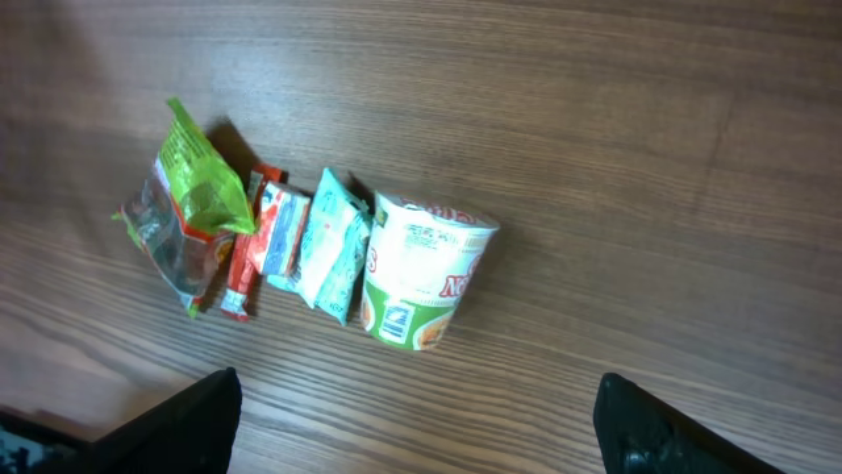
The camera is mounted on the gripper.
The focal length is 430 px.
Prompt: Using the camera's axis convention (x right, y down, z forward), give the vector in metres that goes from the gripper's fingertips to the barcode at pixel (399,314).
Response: (-0.012, 0.021, 0.212)

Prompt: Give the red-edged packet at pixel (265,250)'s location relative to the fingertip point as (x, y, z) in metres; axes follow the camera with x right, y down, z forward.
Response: (-0.127, -0.022, 0.264)

